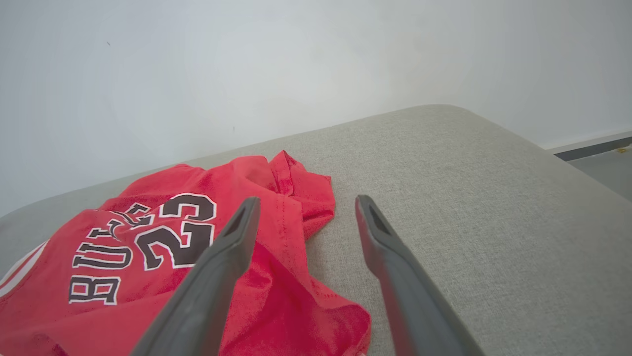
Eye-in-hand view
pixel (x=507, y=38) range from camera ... 51 centimeters
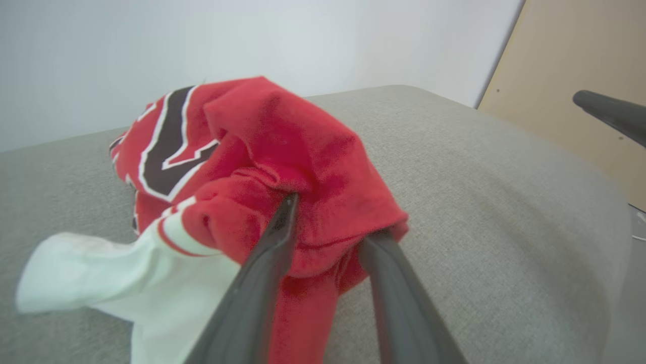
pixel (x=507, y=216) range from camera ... 24 centimeters
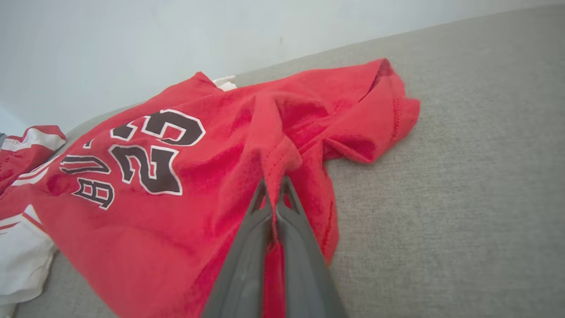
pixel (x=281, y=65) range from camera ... 34 centimeters
